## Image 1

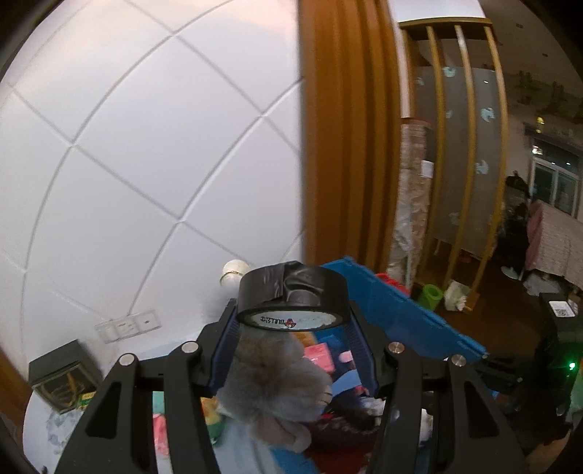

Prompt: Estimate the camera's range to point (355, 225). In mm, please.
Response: 838

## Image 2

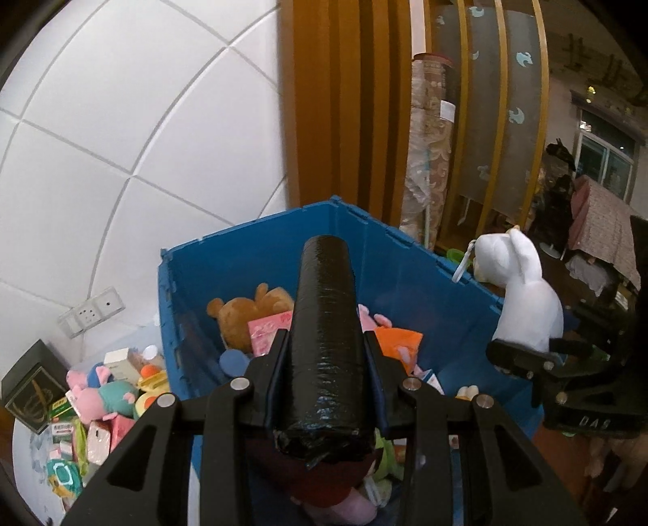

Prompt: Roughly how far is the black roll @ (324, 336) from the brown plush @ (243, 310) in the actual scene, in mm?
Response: 433

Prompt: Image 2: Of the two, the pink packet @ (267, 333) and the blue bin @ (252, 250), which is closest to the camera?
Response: pink packet

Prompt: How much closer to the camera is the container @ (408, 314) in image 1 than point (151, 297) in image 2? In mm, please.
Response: 158

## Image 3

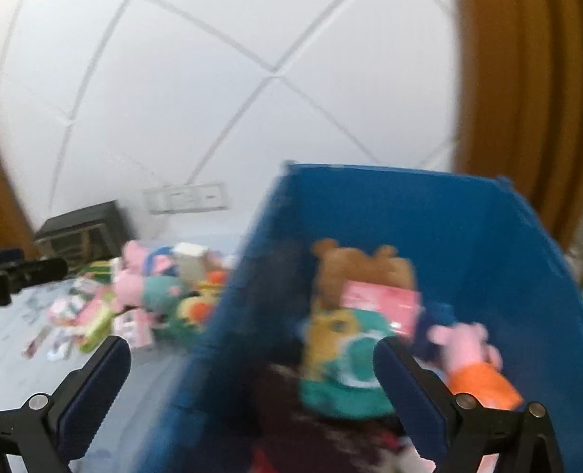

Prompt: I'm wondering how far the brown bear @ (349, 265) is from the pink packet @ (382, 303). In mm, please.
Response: 107

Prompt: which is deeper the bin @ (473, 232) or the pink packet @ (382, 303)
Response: bin

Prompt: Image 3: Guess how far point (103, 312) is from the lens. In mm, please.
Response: 560

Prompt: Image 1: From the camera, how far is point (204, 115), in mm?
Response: 536

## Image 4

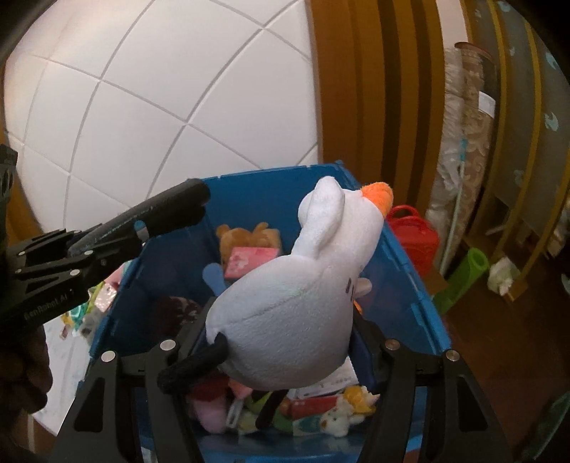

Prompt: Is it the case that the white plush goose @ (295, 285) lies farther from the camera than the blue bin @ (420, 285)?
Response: no

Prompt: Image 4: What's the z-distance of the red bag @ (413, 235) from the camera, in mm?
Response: 666

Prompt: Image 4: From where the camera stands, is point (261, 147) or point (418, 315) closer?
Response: point (418, 315)

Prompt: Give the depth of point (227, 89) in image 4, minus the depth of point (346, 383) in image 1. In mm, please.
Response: 113

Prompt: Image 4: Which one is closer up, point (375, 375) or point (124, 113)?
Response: point (375, 375)

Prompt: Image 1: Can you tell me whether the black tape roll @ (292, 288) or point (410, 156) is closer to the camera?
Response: black tape roll @ (292, 288)

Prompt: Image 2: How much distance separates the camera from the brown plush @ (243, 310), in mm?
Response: 498

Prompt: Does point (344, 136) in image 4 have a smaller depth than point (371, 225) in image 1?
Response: yes

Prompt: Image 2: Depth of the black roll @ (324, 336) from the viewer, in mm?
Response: 102

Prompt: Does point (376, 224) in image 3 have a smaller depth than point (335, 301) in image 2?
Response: no

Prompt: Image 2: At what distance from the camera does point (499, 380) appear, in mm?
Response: 292

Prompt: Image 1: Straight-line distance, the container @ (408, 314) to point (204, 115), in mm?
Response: 764

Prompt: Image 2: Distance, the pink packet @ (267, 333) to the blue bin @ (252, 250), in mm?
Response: 183

